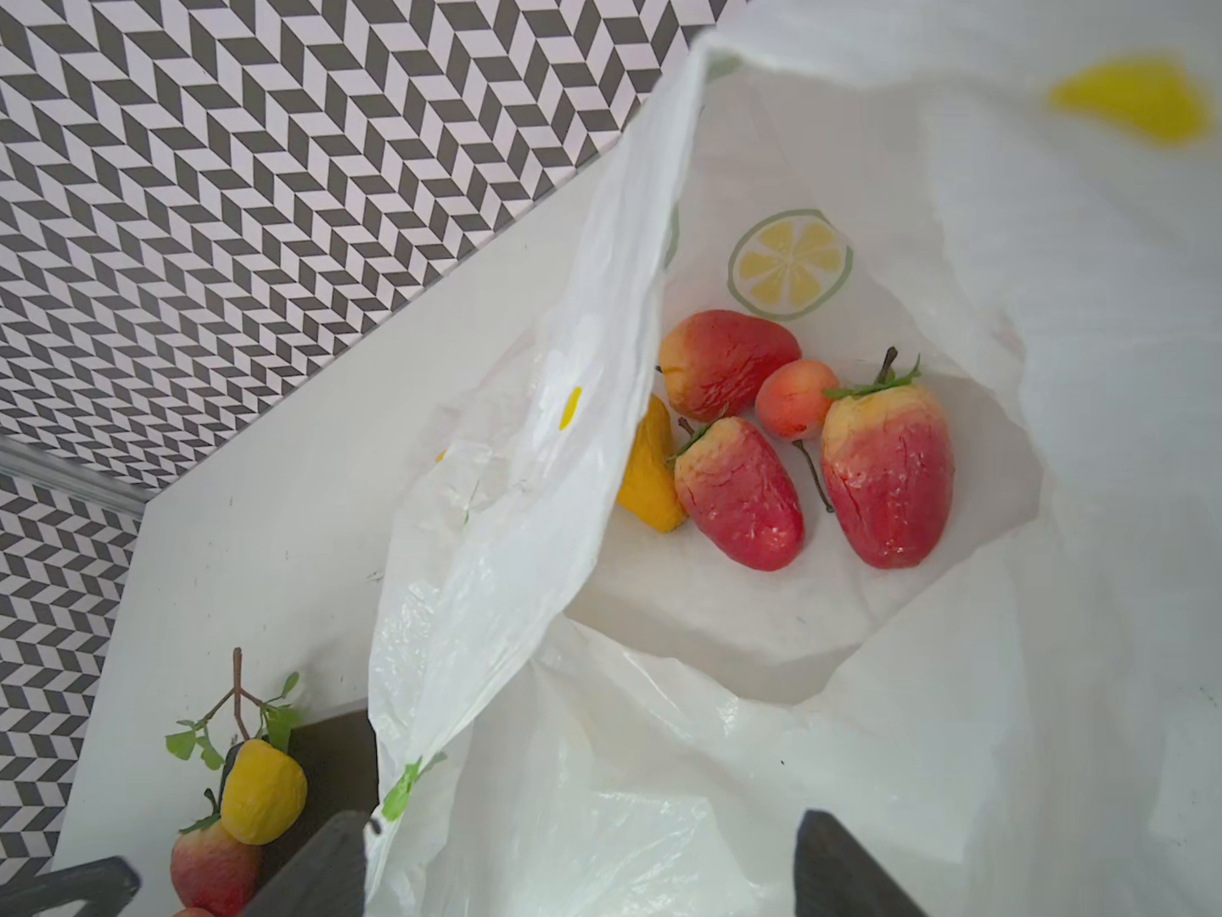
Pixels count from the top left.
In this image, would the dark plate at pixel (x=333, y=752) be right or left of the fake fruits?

left

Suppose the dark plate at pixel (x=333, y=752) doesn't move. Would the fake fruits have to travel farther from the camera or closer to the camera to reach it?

farther

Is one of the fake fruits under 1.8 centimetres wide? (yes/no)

No.

